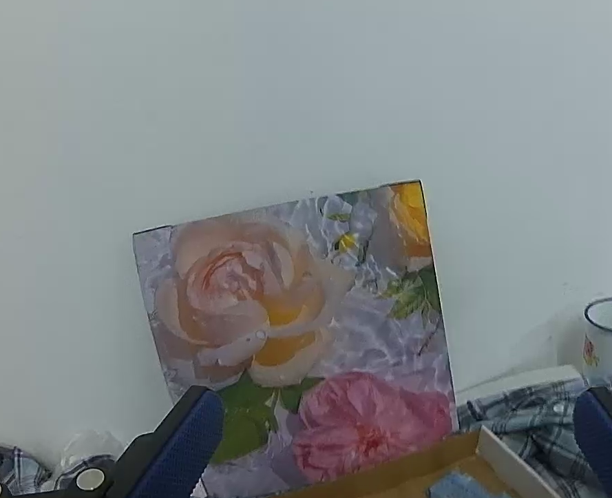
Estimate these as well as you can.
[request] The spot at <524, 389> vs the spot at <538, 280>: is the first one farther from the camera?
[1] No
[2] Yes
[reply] [1]
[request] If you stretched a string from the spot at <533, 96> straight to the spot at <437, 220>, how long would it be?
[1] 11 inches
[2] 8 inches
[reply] [2]
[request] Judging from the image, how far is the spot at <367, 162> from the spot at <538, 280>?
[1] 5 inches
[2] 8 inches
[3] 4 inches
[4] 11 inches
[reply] [4]
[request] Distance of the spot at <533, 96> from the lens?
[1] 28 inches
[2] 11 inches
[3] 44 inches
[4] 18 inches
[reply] [4]
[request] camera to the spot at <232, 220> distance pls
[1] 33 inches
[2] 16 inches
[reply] [2]
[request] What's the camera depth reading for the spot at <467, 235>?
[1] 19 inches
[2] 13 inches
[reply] [1]
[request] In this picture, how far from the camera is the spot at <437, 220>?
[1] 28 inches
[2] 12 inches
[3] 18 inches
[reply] [3]
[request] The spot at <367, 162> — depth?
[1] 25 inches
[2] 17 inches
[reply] [2]
